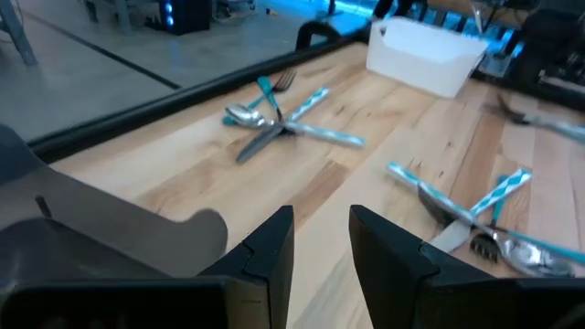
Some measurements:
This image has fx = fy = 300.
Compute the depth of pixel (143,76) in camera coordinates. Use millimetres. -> About 2375 millimetres.
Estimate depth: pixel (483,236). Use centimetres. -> About 27.5 centimetres.
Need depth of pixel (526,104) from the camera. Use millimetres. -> About 547 millimetres.
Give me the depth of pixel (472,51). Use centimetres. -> About 55.9 centimetres.
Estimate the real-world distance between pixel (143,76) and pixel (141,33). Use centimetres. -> About 112.4 centimetres.
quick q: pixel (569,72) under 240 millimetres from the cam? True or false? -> False.
